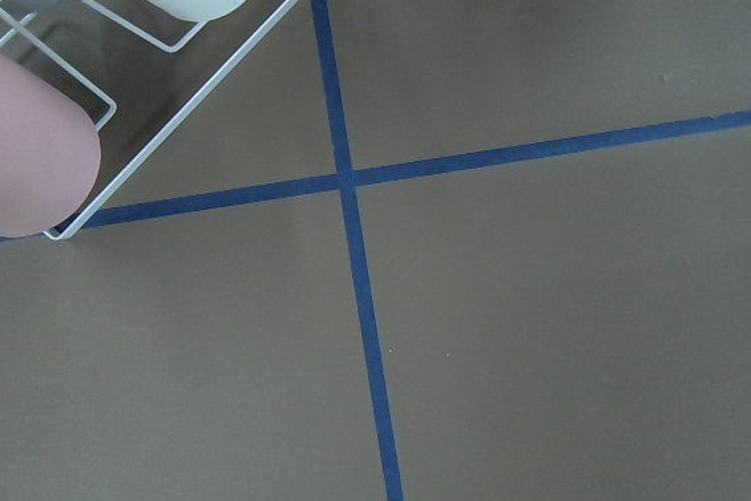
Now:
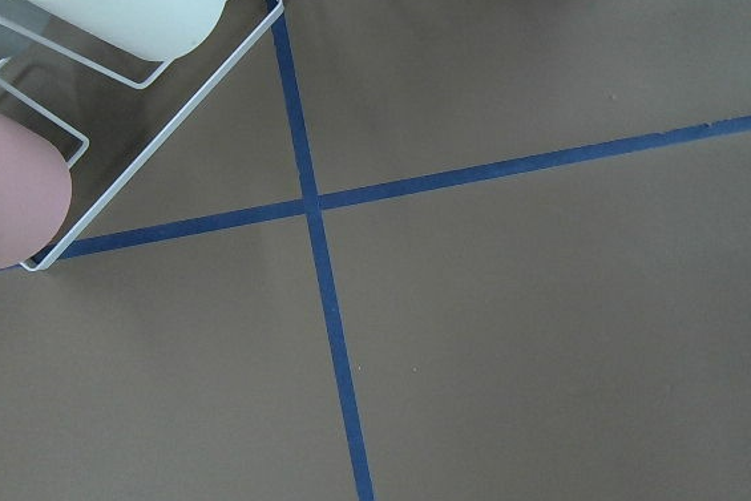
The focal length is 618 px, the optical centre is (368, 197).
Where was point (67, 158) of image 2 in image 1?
[94, 121]
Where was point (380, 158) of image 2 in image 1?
[419, 134]
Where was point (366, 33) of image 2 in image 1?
[408, 2]
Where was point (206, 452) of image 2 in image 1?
[230, 431]
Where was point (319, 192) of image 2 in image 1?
[354, 166]
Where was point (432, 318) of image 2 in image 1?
[467, 301]
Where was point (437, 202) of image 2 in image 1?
[477, 182]
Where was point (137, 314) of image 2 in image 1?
[162, 287]
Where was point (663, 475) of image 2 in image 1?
[700, 470]
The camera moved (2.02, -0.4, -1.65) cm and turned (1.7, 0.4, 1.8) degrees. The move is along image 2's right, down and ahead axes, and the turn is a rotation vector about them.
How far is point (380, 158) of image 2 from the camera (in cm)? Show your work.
In image 1: (419, 134)
Lens distortion: small
With the camera's turn undone = (419, 134) rotated by (-1.7, -0.4, -1.8) degrees = (413, 151)
Parallax in x = 413 − 380 = 33 px
Pixels from centre = 413 − 368 = 45 px
Depth = (focal length × move right − pixels from centre × move ahead) / parallax = (618 × 2.02 − 45 × (-1.65)) / 33 = (1248.36 − (-74.25)) / 33 = 1322.61 / 33 = 40.1 cm
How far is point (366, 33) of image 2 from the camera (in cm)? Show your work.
In image 1: (408, 2)
Lens distortion: small
With the camera's turn undone = (408, 2) rotated by (-1.7, -0.4, -1.8) degrees = (398, 21)
Parallax in x = 398 − 366 = 32 px
Pixels from centre = 398 − 368 = 30 px
Depth = (focal length × move right − pixels from centre × move ahead) / parallax = (618 × 2.02 − 30 × (-1.65)) / 32 = (1248.36 − (-49.5)) / 32 = 1297.86 / 32 = 40.6 cm
